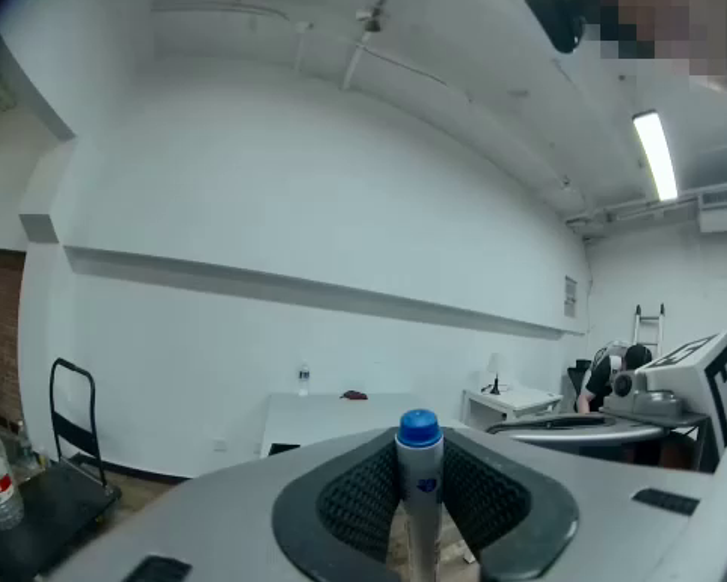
**Of the blue cap at [420, 427] and point [294, 171], which is a longer way from the camera?**
point [294, 171]

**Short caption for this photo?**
Gripper holding an upright marker indoors

**Is point [536, 367] farther from the camera than point [450, 175], or is it the other way around?**
point [536, 367]

**I'm trying to tell which is farther from the camera, point [299, 288] or point [575, 314].**
point [575, 314]

**Depth reading at point [569, 189]?**
5 ft

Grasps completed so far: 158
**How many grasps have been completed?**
So far, 158 grasps have been completed.

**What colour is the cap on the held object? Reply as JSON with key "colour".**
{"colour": "blue"}

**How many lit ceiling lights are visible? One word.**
One

